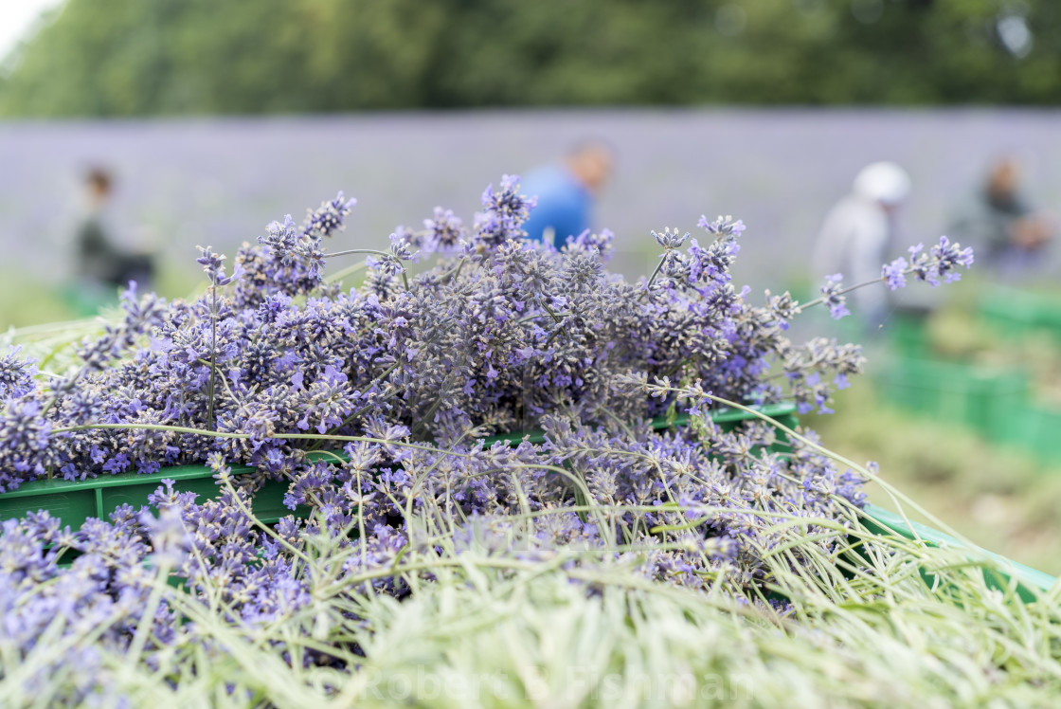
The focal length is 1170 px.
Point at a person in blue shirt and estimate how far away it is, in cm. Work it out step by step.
Location: (566, 192)
Endpoints: (531, 240), (602, 142)
Size in the image = √((602 - 531)² + (240 - 142)²) = 121 px
Actual size ≈ 51.4 cm
Depth = focal length · actual size / size in the image = 1170 · 51.4 / 121 = 497.0 cm
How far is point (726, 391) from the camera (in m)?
2.574
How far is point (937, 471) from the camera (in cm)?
478.3
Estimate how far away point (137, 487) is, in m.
2.356
